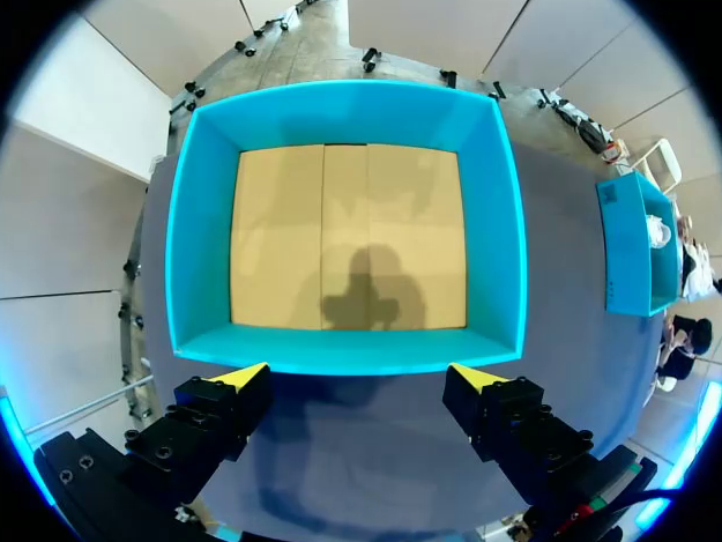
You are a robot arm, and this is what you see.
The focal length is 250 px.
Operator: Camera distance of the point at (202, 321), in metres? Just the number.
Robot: 0.259
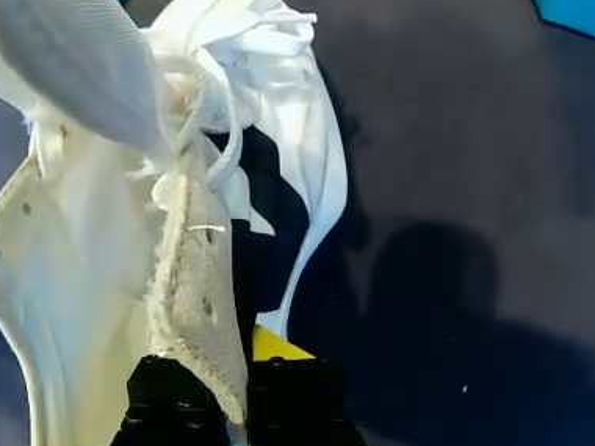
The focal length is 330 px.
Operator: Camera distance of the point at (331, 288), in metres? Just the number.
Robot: 0.179
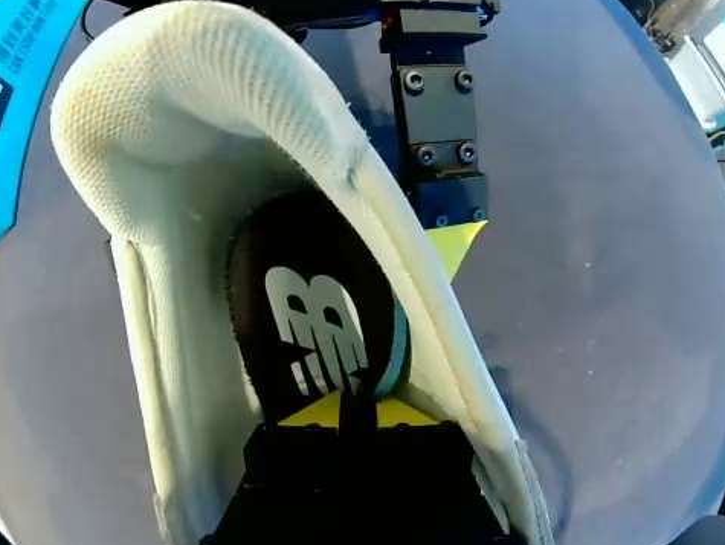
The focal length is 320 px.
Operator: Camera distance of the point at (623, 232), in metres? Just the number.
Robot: 0.143
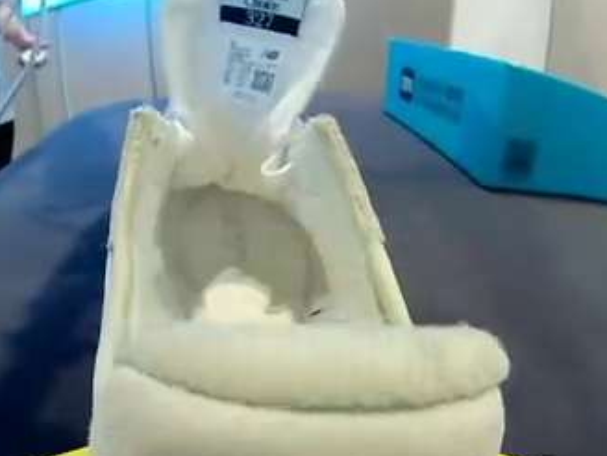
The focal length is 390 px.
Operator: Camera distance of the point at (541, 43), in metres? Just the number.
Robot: 1.644
